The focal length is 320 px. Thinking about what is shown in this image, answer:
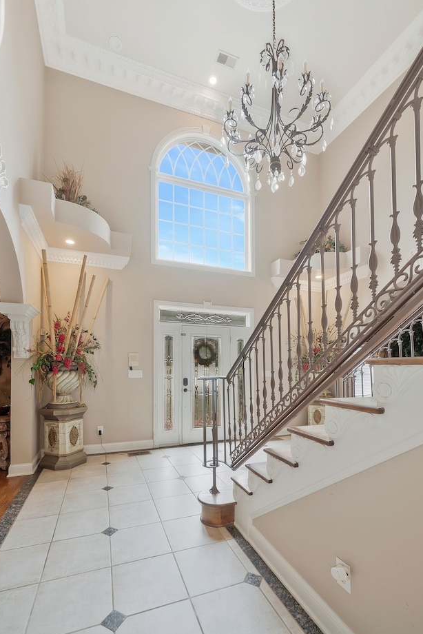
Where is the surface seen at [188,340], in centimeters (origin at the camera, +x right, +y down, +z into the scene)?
(-43, 43, 593)

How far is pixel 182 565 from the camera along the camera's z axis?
7.65 ft

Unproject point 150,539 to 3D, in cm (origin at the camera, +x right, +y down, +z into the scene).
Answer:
(-52, 189, 267)

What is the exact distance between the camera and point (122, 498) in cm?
346

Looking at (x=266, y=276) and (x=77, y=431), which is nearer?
(x=77, y=431)

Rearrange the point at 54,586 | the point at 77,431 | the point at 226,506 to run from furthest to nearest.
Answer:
the point at 77,431, the point at 226,506, the point at 54,586

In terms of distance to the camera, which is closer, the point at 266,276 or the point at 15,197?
the point at 15,197

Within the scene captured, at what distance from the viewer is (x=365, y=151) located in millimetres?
1685

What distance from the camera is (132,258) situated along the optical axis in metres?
5.59

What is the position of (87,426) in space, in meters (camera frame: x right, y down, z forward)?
(-2.00, 1.77, 5.07)

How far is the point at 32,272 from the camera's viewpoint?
447cm

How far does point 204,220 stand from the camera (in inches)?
256

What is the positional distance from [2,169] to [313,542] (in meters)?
3.82

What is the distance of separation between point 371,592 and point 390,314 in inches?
52.6

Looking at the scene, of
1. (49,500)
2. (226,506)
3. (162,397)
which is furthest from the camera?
(162,397)

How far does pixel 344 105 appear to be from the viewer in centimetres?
659

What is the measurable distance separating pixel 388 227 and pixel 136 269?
448 centimetres

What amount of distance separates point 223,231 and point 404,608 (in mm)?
6070

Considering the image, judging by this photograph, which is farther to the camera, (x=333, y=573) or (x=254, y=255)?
(x=254, y=255)

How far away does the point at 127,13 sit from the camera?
193 inches

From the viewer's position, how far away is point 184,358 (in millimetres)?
5855

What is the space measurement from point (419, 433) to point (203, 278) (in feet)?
16.5

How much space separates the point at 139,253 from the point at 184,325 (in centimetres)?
154
